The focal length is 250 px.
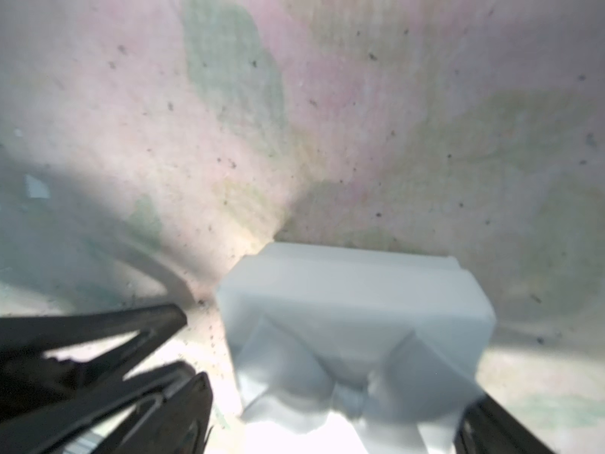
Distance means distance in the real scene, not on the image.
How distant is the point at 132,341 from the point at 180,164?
0.082 meters

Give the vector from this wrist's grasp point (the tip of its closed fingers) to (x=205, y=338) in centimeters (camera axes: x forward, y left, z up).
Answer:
(5.3, 6.2, -0.5)

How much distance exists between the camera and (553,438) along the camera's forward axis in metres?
0.101

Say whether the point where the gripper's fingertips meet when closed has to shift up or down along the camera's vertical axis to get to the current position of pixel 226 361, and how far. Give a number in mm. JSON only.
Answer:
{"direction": "down", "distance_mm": 19}

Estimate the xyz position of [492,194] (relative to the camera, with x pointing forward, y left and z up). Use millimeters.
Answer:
(77, -60, 10)

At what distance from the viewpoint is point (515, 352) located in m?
0.092

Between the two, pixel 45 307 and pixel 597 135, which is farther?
pixel 45 307

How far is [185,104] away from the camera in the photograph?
98 millimetres

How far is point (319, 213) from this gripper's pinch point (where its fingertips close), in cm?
5.8

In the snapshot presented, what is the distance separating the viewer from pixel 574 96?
0.063 meters

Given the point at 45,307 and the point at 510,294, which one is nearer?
the point at 510,294

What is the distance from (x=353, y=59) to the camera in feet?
0.250

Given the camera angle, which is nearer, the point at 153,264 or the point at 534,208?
the point at 534,208

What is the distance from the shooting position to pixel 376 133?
0.081m

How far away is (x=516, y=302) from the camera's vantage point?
0.086 metres

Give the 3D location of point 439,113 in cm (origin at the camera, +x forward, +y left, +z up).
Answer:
(7.4, -4.1, 3.1)

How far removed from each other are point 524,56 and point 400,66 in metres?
0.031

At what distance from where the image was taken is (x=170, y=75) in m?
0.096

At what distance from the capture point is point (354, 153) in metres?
0.086

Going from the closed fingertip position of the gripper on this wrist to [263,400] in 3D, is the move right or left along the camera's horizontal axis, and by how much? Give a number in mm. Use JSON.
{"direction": "left", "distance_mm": 19}

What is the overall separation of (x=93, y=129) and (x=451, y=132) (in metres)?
0.139

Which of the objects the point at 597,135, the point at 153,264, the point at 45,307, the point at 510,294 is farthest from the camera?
the point at 45,307

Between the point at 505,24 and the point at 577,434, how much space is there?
14.9 cm

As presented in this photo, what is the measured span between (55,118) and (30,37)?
27mm

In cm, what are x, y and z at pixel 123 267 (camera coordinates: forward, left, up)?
(14.4, 9.5, -2.1)

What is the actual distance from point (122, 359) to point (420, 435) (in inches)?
5.03

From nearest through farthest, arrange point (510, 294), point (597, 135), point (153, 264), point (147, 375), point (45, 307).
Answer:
point (597, 135) < point (510, 294) < point (147, 375) < point (153, 264) < point (45, 307)
